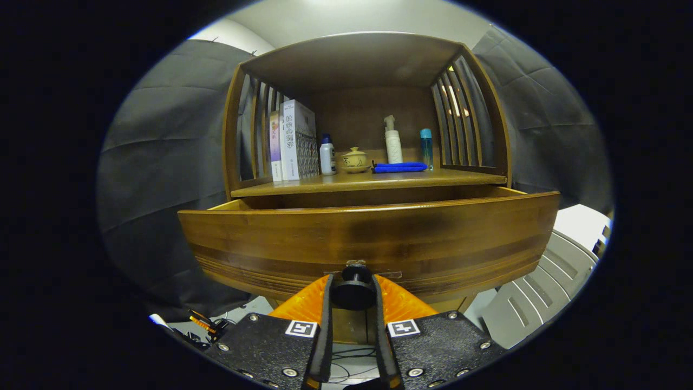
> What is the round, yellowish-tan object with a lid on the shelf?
It is a small lidded pot that looks like a teapot.
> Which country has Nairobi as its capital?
Kenya
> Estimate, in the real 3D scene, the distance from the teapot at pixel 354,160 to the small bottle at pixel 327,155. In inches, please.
3.1 inches
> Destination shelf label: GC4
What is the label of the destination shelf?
The destination shelf label is GC4.
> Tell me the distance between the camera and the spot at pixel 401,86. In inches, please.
19.6 inches
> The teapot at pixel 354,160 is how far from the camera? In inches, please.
18.6 inches
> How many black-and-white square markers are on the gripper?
There are two black-and-white square markers on the gripper.
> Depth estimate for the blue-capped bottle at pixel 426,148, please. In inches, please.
18.4 inches
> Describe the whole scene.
A gripper with orange and black fingers is in front of a wooden cabinet with a partly open drawer. The shelf above the drawer holds books, bottles, a small lidded pot and something flat and blue. Dark fabric hangs on both sides of the cabinet.
